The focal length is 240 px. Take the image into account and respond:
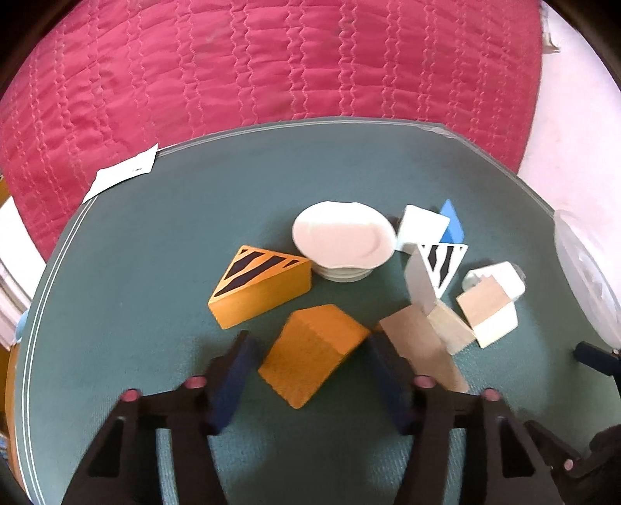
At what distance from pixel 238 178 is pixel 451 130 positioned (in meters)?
0.508

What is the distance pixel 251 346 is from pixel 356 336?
49 mm

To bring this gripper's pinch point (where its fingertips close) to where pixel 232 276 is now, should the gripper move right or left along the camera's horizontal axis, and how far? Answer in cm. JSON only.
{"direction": "left", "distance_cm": 4.0}

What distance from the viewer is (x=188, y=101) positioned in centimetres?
31.2

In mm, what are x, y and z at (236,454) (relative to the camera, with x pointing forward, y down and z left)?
(86, 87, 35)

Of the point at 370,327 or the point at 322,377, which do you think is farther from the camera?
the point at 370,327

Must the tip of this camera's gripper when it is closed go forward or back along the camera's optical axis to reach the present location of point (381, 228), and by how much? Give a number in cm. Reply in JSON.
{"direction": "forward", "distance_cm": 2.1}

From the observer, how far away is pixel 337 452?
8.8 centimetres

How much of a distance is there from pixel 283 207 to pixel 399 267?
0.111m

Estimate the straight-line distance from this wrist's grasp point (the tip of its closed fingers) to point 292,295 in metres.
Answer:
0.025

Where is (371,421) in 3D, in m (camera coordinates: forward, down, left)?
(0.098, 0.073, -0.030)

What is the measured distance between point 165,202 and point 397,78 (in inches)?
19.92

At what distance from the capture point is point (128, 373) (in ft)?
0.347

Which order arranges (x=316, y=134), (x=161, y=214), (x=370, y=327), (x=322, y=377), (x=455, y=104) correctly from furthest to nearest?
1. (x=455, y=104)
2. (x=316, y=134)
3. (x=161, y=214)
4. (x=370, y=327)
5. (x=322, y=377)

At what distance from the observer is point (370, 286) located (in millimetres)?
151

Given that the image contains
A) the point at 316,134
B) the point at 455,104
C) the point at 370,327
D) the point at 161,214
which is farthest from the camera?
the point at 455,104

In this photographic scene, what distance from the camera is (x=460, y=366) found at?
0.369ft

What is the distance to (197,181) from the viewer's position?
0.800ft

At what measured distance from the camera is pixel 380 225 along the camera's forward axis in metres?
0.154

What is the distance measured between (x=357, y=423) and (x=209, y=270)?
0.442ft

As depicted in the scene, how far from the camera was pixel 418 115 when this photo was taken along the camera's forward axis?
435 mm

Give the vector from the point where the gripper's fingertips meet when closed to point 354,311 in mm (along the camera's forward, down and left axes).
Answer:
(8, -12, -27)

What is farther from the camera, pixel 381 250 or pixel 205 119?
pixel 205 119

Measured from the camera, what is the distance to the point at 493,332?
0.110 meters

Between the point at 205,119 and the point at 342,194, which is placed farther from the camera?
the point at 205,119

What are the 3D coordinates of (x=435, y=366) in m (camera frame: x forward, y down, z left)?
(0.101, 0.047, -0.063)

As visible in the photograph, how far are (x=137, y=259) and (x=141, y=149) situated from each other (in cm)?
34.7
